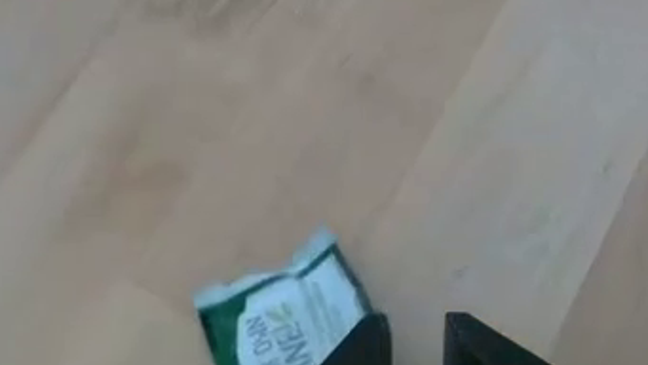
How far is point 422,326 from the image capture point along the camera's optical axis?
0.132 metres

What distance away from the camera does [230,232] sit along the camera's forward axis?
148 mm

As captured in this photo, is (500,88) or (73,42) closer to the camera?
(500,88)

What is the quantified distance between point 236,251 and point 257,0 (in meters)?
0.071

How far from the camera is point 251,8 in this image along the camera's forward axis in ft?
0.564

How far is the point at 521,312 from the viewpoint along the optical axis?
129 mm

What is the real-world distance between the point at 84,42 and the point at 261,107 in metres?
0.057

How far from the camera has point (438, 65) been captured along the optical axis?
15.6 centimetres

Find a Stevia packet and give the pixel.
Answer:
(280, 333)

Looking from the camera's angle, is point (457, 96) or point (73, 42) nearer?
point (457, 96)

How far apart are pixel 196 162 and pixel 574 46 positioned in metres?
0.098

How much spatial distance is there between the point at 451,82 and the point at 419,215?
0.117 ft

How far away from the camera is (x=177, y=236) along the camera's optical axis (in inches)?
5.91

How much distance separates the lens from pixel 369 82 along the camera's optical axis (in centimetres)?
15.7

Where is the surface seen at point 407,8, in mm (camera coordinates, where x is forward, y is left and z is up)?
(164, -22, 45)

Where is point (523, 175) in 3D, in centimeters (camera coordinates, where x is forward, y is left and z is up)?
(14.1, -4.6, 0.1)

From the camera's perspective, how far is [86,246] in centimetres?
15.3

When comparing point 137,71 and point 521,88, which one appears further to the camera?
point 137,71
